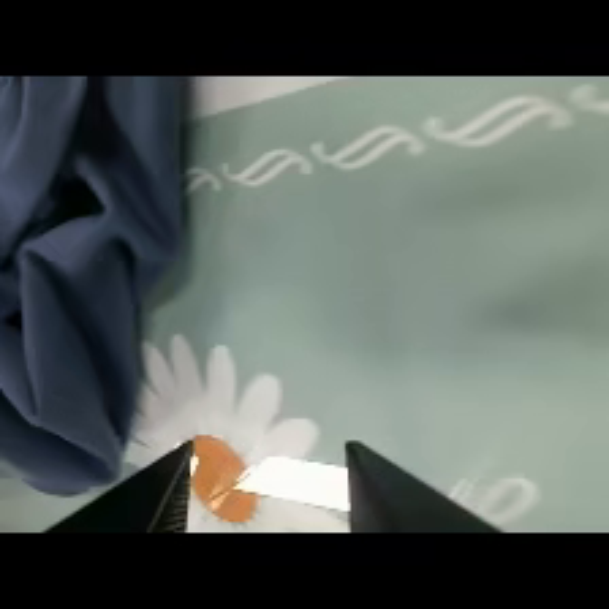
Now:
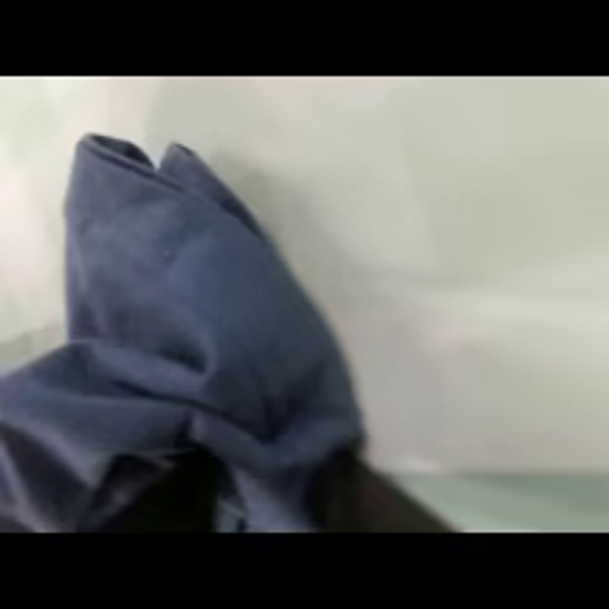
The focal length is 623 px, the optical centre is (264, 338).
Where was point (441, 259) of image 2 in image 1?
out of view
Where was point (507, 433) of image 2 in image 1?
out of view
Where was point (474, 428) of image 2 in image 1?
out of view
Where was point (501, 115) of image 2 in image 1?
out of view
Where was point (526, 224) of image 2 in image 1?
out of view
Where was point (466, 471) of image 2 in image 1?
out of view
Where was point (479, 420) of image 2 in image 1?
out of view
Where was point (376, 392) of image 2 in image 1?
out of view
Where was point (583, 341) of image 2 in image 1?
out of view
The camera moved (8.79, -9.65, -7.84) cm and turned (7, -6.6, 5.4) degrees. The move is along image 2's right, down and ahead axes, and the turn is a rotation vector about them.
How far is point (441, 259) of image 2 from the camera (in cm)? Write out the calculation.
Match in image 1: out of view, so can't triangulate
Depth by eye: about 13.9 cm
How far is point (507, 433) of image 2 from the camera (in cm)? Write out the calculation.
Match in image 1: out of view, so can't triangulate
Depth by eye: about 14.0 cm
